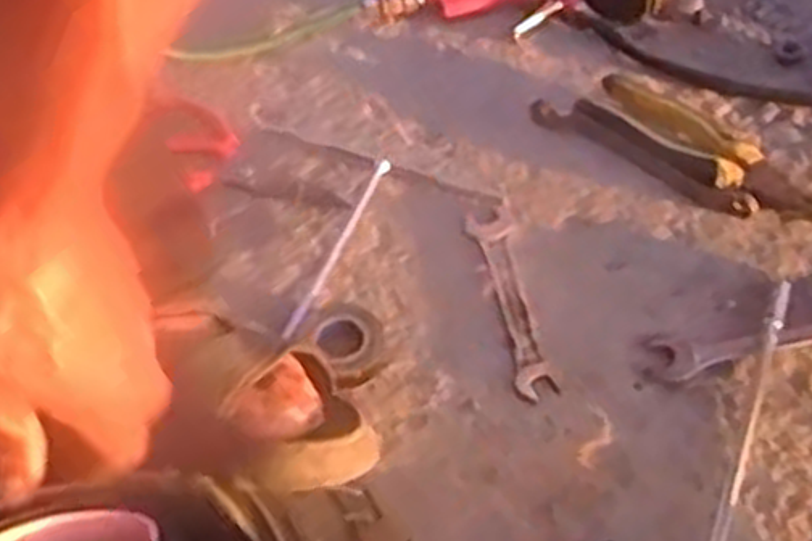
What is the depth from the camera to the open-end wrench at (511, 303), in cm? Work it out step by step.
Edge pixels: (474, 216), (533, 403)
Actual size across the line of sight: about 12.7 cm
Size in the image = sqrt((533 - 474)^2 + (403 - 216)^2) = 196 px
Focal length: about 1160 px
Distance from the camera = focal length * actual size / size in the image = 1160 * 12.7 / 196 = 75.2 cm
